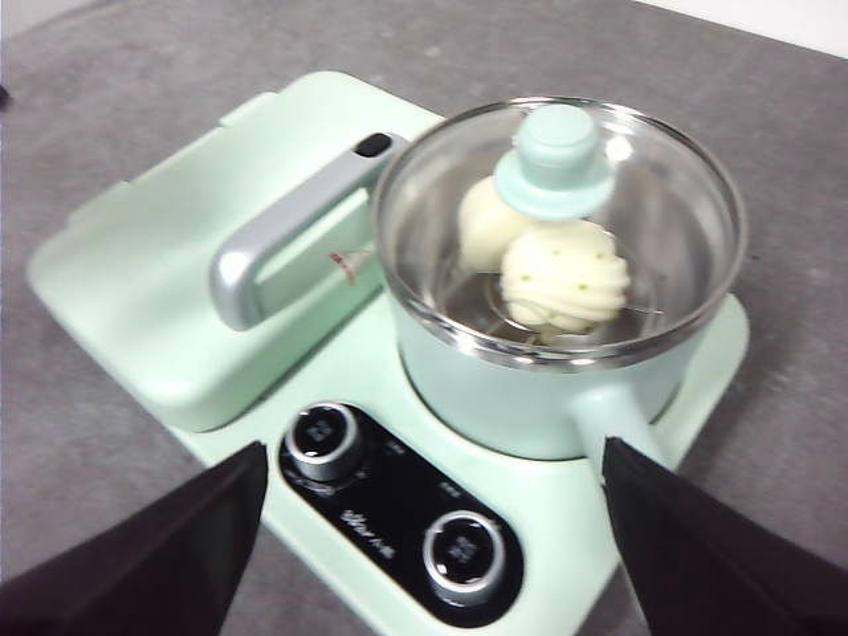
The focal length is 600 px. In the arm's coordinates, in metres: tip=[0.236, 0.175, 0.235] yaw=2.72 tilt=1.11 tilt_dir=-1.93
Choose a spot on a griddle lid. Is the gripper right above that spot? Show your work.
Griddle lid: pixel (174, 284)
Going straight down, the gripper lands: below the picture
Error right in the picture ≈ -0.154 m
Error up in the picture ≈ 0.169 m
Picture right, in the arm's axes = (cos(yaw), sin(yaw)) = (cos(2.72), sin(2.72)) = (-0.912, 0.409)
Picture up, in the arm's axes = (-sin(yaw), cos(yaw)) = (-0.409, -0.912)
Move = error right × picture right + error up × picture up = -0.154 × (-0.912, 0.409) + 0.169 × (-0.409, -0.912) = (0.071, -0.217) m
New position = tip + move = (0.236, 0.175) + (0.071, -0.217) = (0.307, -0.042) m
Length of the move = √(0.071² + (-0.217)²) = 0.228 m
Lined up (within 0.02 m)? 0.228 ≥ 0.02, so no
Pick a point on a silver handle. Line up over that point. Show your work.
Silver handle: pixel (285, 225)
Going straight down, the gripper lands: below the picture
Error right in the picture ≈ -0.084 m
Error up in the picture ≈ 0.170 m
Picture right, in the arm's axes = (cos(yaw), sin(yaw)) = (cos(2.72), sin(2.72)) = (-0.912, 0.409)
Picture up, in the arm's axes = (-sin(yaw), cos(yaw)) = (-0.409, -0.912)
Move = error right × picture right + error up × picture up = -0.084 × (-0.912, 0.409) + 0.170 × (-0.409, -0.912) = (0.007, -0.189) m
New position = tip + move = (0.236, 0.175) + (0.007, -0.189) = (0.243, -0.014) m
Length of the move = √(0.007² + (-0.189)²) = 0.189 m
Lined up to begin with (within 0.02 m)? 0.189 ≥ 0.02, so no
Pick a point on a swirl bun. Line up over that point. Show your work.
Swirl bun: pixel (569, 278)
Going straight down, the gripper lands: below the picture
Error right in the picture ≈ 0.049 m
Error up in the picture ≈ 0.125 m
Picture right, in the arm's axes = (cos(yaw), sin(yaw)) = (cos(2.72), sin(2.72)) = (-0.912, 0.409)
Picture up, in the arm's axes = (-sin(yaw), cos(yaw)) = (-0.409, -0.912)
Move = error right × picture right + error up × picture up = 0.049 × (-0.912, 0.409) + 0.125 × (-0.409, -0.912) = (-0.096, -0.094) m
New position = tip + move = (0.236, 0.175) + (-0.096, -0.094) = (0.140, 0.081) m
Length of the move = √((-0.096)² + (-0.094)²) = 0.134 m
Lined up to begin with (within 0.02 m)? 0.134 ≥ 0.02, so no
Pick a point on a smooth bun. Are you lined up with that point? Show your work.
Smooth bun: pixel (490, 223)
Going straight down, the gripper lands: below the picture
Error right in the picture ≈ 0.018 m
Error up in the picture ≈ 0.170 m
Picture right, in the arm's axes = (cos(yaw), sin(yaw)) = (cos(2.72), sin(2.72)) = (-0.912, 0.409)
Picture up, in the arm's axes = (-sin(yaw), cos(yaw)) = (-0.409, -0.912)
Move = error right × picture right + error up × picture up = 0.018 × (-0.912, 0.409) + 0.170 × (-0.409, -0.912) = (-0.086, -0.148) m
New position = tip + move = (0.236, 0.175) + (-0.086, -0.148) = (0.150, 0.027) m
Length of the move = √((-0.086)² + (-0.148)²) = 0.171 m
Lined up (within 0.02 m)? 0.171 ≥ 0.02, so no
